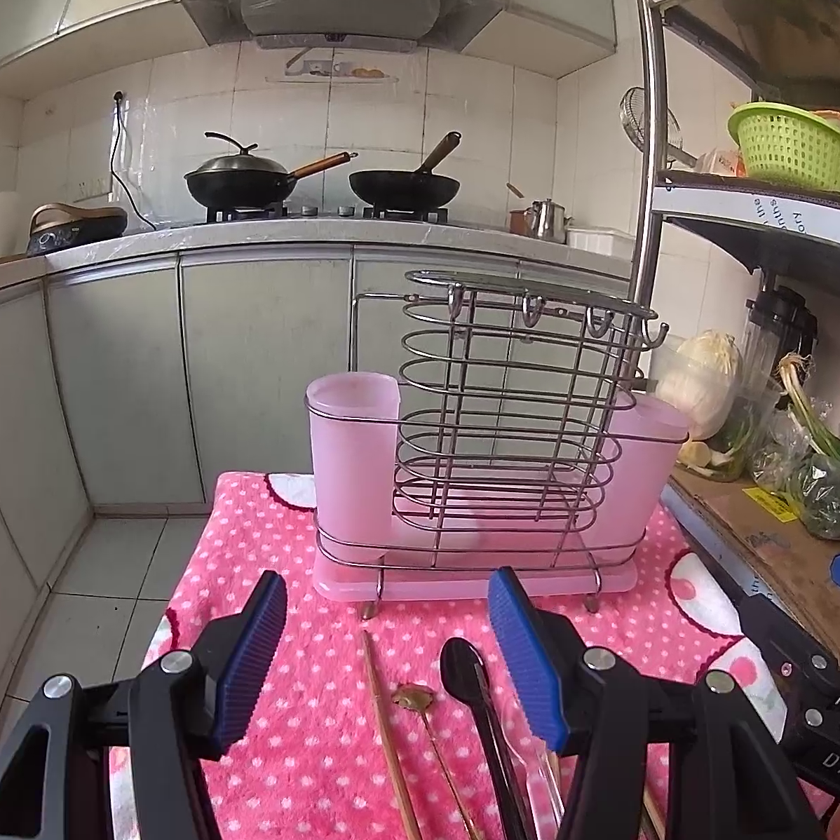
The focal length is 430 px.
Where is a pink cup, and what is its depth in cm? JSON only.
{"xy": [353, 453], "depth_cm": 26.6}
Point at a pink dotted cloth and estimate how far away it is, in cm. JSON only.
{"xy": [302, 798], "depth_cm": 19.0}
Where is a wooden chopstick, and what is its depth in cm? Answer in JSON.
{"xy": [411, 827], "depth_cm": 16.9}
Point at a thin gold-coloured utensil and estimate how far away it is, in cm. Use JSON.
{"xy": [415, 697], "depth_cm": 25.7}
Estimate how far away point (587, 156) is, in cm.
107.3
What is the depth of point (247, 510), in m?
0.404
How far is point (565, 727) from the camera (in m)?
0.061
